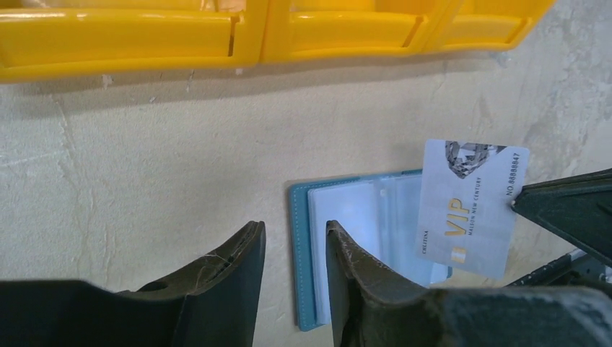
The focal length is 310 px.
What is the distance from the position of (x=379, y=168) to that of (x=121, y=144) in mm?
176

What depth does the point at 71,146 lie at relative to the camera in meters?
0.154

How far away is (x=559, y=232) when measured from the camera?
16.2 centimetres

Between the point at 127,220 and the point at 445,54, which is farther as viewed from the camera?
the point at 445,54

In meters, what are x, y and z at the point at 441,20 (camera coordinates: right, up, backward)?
(0.084, 0.100, -0.198)

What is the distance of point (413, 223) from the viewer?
0.253 meters

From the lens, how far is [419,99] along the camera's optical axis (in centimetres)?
26.2

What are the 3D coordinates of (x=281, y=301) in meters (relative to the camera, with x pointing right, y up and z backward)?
(-0.020, -0.086, -0.212)

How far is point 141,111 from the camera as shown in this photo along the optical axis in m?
0.167

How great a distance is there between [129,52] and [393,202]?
0.195 meters

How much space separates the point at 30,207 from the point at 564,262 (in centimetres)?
52.3

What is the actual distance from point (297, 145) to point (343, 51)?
66 mm

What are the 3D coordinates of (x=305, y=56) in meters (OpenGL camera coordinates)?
(-0.003, 0.068, -0.176)

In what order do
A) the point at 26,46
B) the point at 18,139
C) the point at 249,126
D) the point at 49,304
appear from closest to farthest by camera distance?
the point at 49,304 → the point at 26,46 → the point at 18,139 → the point at 249,126

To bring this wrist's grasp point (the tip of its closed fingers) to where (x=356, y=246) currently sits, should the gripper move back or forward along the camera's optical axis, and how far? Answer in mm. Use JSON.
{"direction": "back", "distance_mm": 41}

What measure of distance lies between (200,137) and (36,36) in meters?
0.083

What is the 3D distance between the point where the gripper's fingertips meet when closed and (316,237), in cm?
6.7

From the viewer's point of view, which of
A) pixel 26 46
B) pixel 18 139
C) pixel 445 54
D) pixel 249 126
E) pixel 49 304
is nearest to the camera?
pixel 49 304

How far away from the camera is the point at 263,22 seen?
147mm

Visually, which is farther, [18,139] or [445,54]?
[445,54]

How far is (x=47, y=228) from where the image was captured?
5.95 inches

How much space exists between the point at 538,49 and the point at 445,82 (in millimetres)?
159

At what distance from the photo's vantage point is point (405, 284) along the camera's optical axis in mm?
74

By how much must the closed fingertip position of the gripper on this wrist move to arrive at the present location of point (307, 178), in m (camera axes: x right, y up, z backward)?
(0.006, 0.023, -0.069)

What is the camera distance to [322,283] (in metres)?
0.217

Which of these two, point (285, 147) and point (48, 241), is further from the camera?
point (285, 147)

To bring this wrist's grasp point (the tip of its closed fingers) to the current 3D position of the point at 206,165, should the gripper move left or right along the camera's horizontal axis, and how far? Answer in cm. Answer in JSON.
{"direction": "left", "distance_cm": 5.4}
